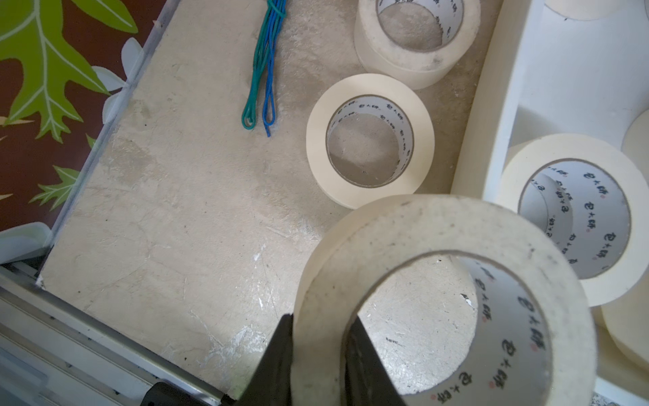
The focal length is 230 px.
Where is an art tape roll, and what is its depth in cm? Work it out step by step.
Position in the image: (368, 93)
Opposite edges: (307, 155), (430, 121)
Size in pixels = √((430 - 307)² + (155 - 121)²) = 128 px
Physical size ≈ 11.5 cm
Depth = focal length · physical size / size in pixels = 230 · 11.5 / 128 = 20.7 cm
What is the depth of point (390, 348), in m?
0.231
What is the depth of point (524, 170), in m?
0.162
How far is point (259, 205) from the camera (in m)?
0.240
